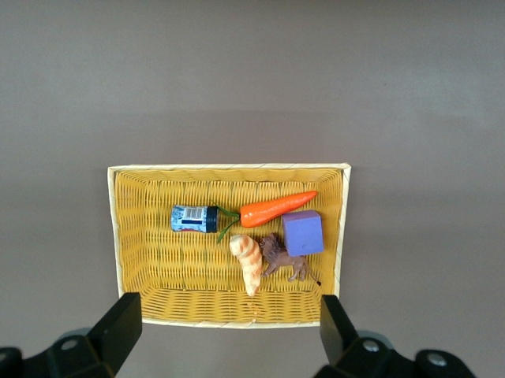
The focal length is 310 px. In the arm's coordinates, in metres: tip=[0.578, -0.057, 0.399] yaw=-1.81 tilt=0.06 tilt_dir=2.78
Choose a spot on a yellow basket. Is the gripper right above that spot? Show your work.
Yellow basket: pixel (229, 167)
Going straight down, the gripper lands at: (247, 186)
Offset right in the image: about -0.026 m
Offset up in the image: about 0.042 m
Image right, in the arm's axes = (cos(yaw), sin(yaw)) = (cos(-1.81), sin(-1.81)) = (-0.237, -0.972)
Image up, in the arm's axes = (-sin(yaw), cos(yaw)) = (0.972, -0.237)
Move = offset right * image right + offset up * image up = -0.026 * (-0.237, -0.972) + 0.042 * (0.972, -0.237) = (0.047, 0.015) m
Target = tip + move = (0.578, -0.057) + (0.047, 0.015) = (0.625, -0.042) m
Length of the move = sqrt(0.047^2 + 0.015^2) = 0.049 m
Lined up (within 0.02 m)? 0.049 >= 0.02, so no
